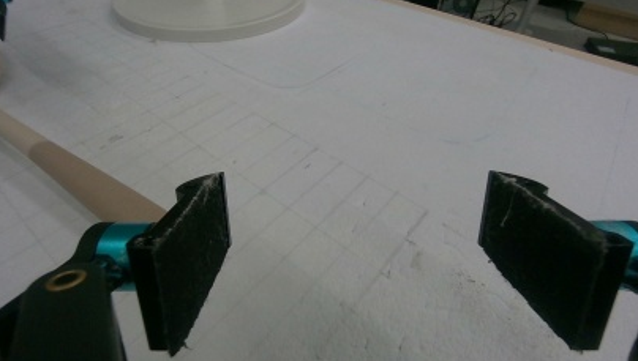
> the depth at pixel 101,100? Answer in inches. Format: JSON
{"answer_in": 10.0}
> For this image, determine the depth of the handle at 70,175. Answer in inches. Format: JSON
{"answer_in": 7.3}
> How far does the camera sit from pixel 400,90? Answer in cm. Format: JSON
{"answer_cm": 27.0}
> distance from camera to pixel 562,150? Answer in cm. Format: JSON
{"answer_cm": 22.5}
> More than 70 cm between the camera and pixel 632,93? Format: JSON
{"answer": false}
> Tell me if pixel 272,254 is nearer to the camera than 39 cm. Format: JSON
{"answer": true}
